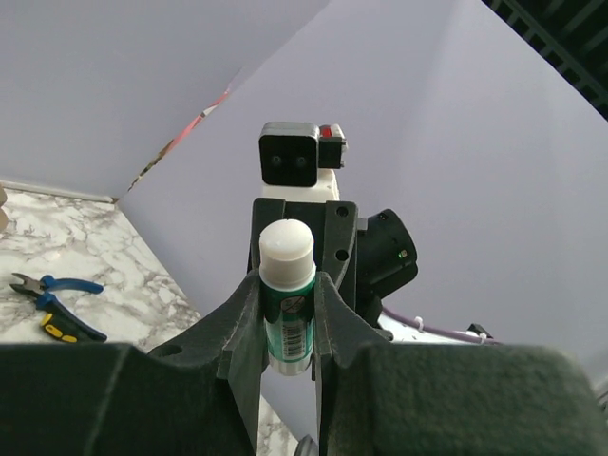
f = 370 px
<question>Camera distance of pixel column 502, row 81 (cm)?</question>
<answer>79.7cm</answer>
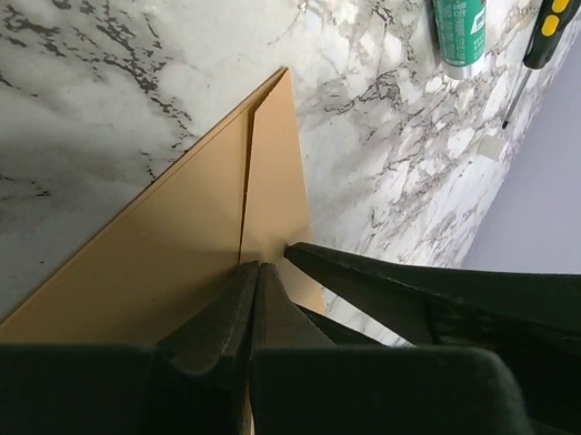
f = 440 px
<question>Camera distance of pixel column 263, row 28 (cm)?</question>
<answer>10.6cm</answer>
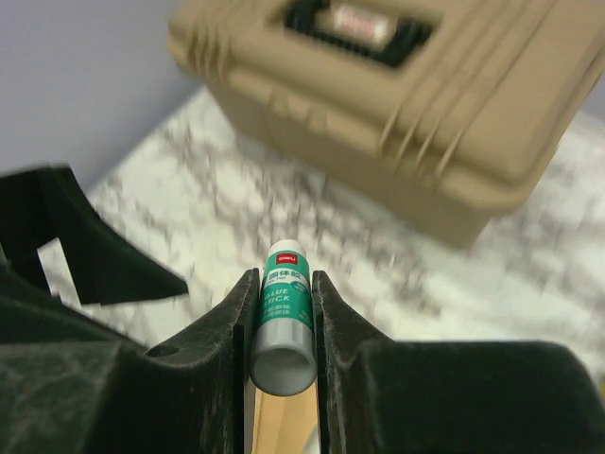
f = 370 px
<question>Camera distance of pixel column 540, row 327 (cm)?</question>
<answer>42.2cm</answer>
